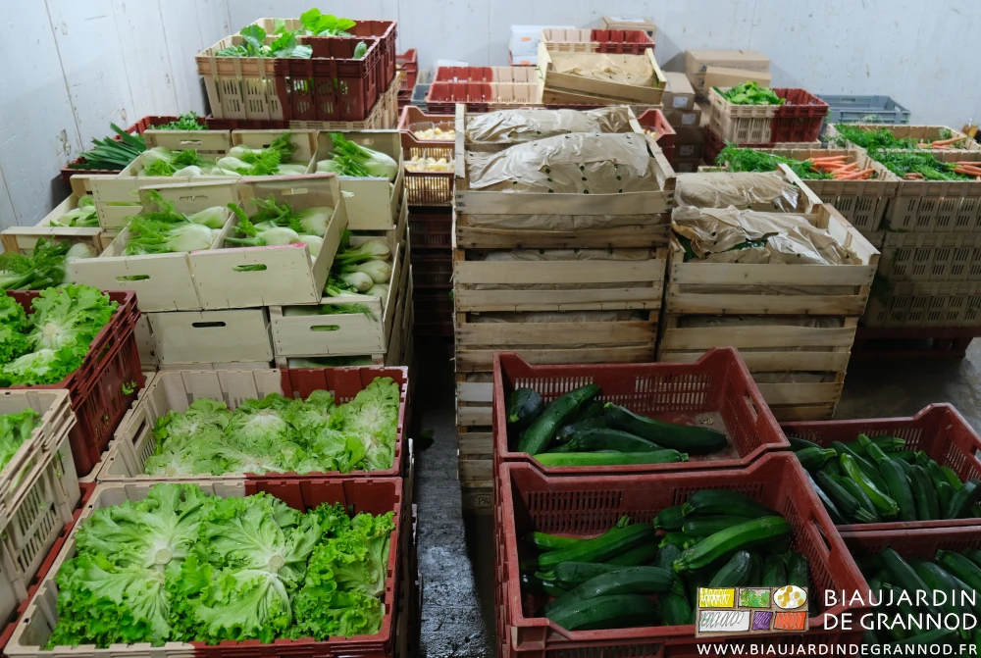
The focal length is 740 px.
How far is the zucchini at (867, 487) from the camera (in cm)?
183.8
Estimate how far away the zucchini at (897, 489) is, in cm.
181.5
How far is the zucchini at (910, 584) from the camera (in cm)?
157.9
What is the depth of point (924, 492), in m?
1.781
